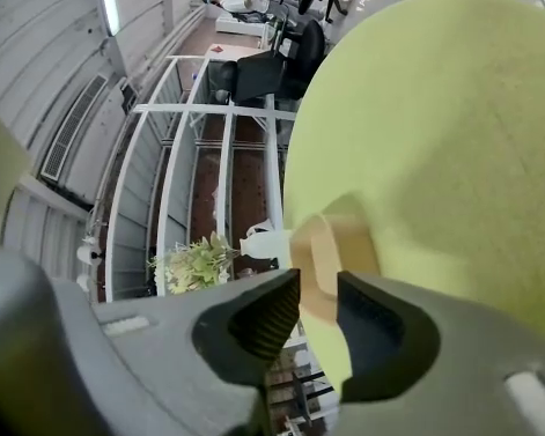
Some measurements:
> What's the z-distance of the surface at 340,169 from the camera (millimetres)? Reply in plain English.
Looking through the camera, the surface at 340,169 is about 211 mm away.
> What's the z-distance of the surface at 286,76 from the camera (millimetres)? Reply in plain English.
Looking through the camera, the surface at 286,76 is about 984 mm away.
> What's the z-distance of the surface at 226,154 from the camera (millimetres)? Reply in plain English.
Looking through the camera, the surface at 226,154 is about 1482 mm away.
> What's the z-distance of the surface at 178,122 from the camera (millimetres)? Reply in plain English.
Looking through the camera, the surface at 178,122 is about 2232 mm away.
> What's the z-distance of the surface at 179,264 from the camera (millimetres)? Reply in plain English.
Looking through the camera, the surface at 179,264 is about 392 mm away.
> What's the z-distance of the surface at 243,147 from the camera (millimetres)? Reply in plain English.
Looking through the camera, the surface at 243,147 is about 2208 mm away.
